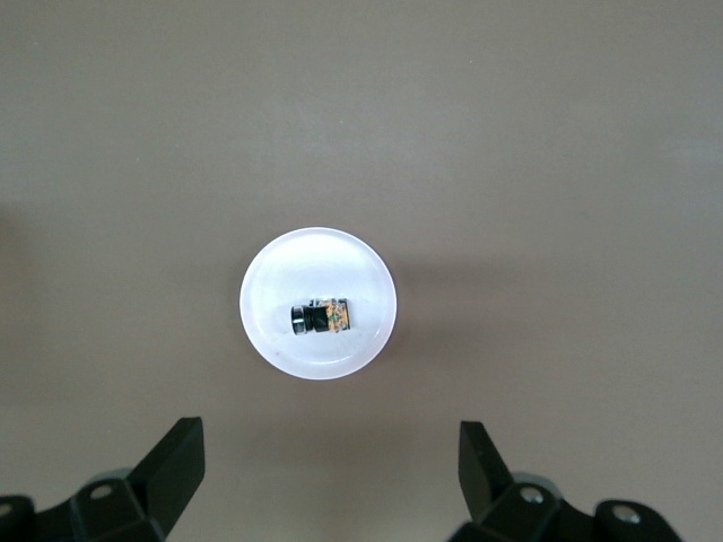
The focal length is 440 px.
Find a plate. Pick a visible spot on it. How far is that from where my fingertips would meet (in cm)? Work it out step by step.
Where the fingertips would meet: pixel (335, 431), depth ≈ 16.4 cm
Plate: pixel (307, 264), depth ≈ 52.5 cm
Ahead = object depth - fingertip depth = 52.5 - 16.4 = 36.1 cm
Right of the fingertips ≈ -5.7 cm
Down from the fingertips ≈ -6.9 cm
Straight-line distance = √(ahead² + right² + down²) = √(36.1² + (-5.7)² + (-6.9)²) = 37.2 cm
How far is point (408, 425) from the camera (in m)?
0.564
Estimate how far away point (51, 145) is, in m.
0.504
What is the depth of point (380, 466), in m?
0.574
